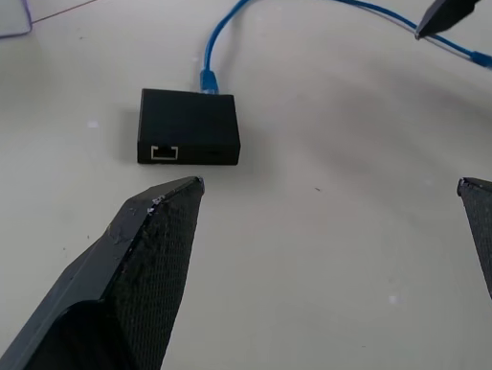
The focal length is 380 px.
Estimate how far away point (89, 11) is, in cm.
28.9
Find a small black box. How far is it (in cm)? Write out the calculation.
Position in the image: (187, 128)
Endpoints: (139, 126), (238, 128)
Size in the image = √((238 − 139)² + (128 − 126)²) = 99 px
Physical size ≈ 5.3 cm
Depth = focal length × physical size / size in the image = 380 × 5.3 / 99 = 20.3 cm
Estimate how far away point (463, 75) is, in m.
0.37
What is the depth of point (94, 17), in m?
0.29
